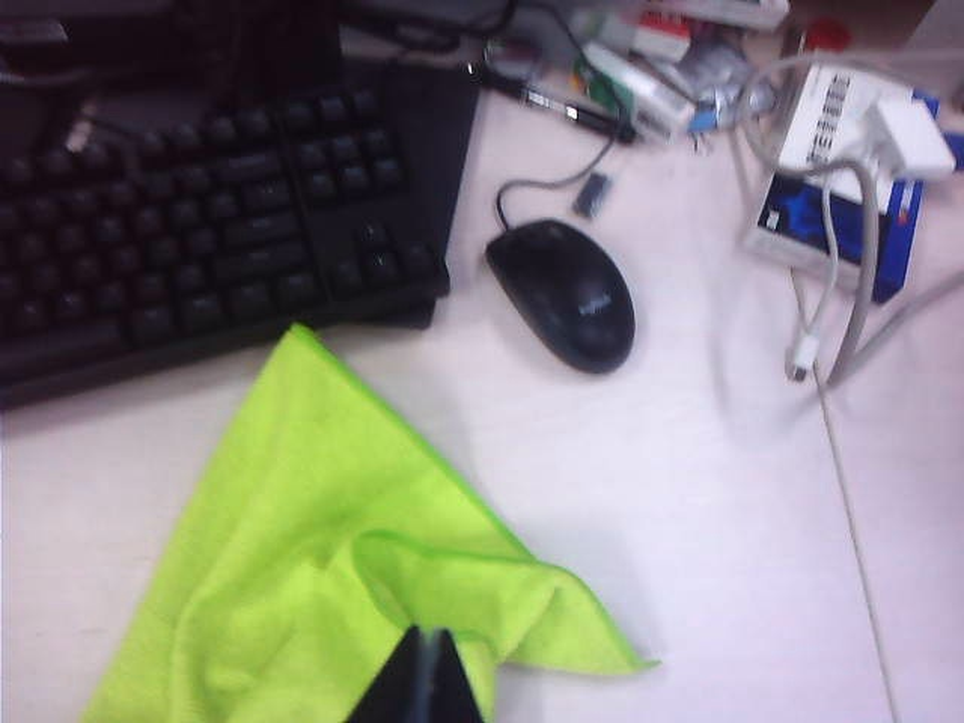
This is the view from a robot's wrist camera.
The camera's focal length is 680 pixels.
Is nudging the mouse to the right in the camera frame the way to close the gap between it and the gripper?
No
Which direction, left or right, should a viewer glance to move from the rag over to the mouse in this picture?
Right
